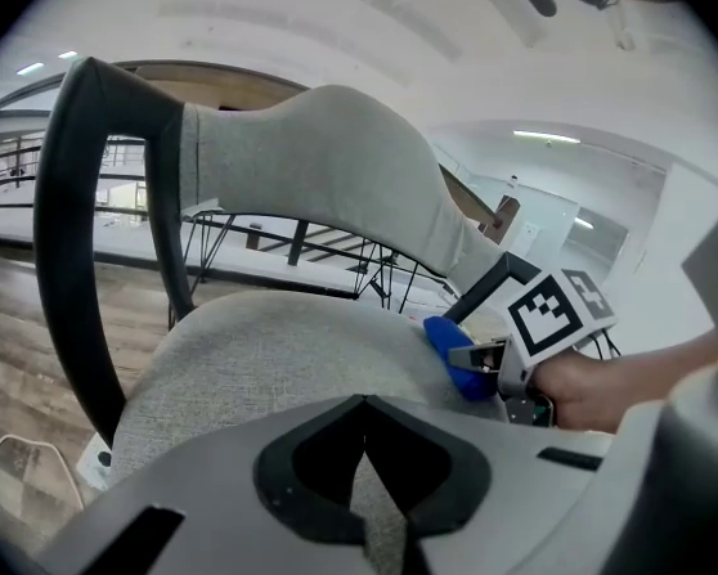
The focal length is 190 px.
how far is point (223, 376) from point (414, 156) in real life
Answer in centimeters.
44.2 cm

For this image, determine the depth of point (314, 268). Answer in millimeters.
1196 mm

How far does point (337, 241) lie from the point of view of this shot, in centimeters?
250.4 cm

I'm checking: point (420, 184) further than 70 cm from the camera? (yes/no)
no

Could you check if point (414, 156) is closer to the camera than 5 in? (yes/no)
no

